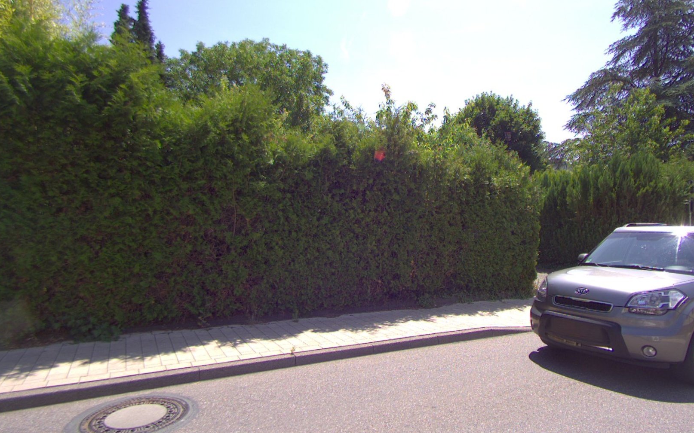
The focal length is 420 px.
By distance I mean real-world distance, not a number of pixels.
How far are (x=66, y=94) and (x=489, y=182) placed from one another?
279 inches

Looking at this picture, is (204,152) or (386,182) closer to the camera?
(204,152)

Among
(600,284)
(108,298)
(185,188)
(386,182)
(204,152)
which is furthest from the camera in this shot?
(386,182)

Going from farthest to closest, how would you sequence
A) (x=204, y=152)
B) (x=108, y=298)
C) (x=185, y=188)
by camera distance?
(x=185, y=188) > (x=204, y=152) > (x=108, y=298)

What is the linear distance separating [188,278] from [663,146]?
73.1 feet

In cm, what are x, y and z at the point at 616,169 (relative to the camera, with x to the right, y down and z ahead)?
(826, -140, 1269)

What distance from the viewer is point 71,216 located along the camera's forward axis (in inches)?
205

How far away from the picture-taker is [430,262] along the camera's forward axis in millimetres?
7872

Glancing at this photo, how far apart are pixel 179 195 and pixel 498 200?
6043mm

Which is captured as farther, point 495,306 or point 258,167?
point 495,306

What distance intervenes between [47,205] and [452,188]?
20.6ft

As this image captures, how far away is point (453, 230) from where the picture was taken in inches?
319

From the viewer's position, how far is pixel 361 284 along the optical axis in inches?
281

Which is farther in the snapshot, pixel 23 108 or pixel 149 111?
pixel 149 111

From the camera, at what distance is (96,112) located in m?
5.14

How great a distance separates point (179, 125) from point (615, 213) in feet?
42.1

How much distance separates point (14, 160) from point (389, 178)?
5205 millimetres

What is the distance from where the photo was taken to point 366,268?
23.3 feet

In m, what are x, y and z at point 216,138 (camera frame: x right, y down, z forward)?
(-1.82, -1.05, 6.04)

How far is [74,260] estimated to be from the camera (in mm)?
5226

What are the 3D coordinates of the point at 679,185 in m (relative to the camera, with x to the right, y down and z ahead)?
(9.75, -0.86, 12.07)

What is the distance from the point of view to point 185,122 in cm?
570

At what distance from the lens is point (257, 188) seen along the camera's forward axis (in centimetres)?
621
